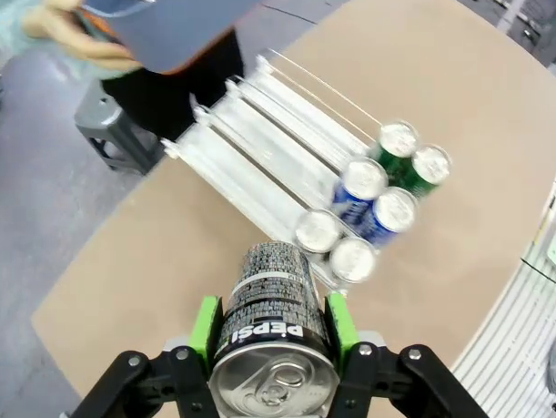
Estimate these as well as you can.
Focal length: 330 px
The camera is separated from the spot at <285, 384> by 10.1 cm.
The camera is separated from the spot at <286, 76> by 57.5 cm.
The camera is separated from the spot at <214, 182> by 52.6 cm.
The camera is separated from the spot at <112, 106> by 116.1 cm.
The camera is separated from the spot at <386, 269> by 47.4 cm.
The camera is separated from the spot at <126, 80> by 58.8 cm.
